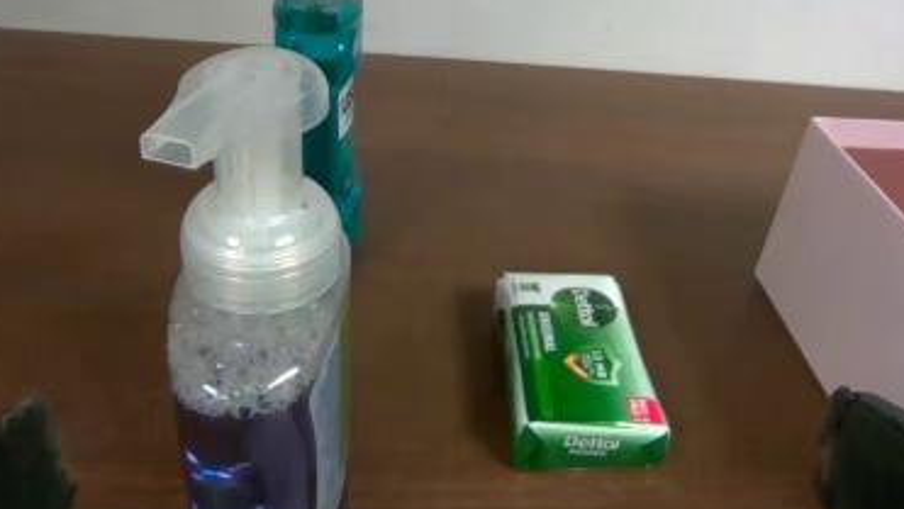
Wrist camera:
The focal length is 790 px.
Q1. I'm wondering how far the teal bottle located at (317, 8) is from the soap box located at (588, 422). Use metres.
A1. 0.195 metres.

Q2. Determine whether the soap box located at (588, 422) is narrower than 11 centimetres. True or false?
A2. True.

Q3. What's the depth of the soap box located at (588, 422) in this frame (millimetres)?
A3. 288 millimetres.

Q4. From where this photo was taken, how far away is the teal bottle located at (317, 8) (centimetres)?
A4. 32.9 centimetres.

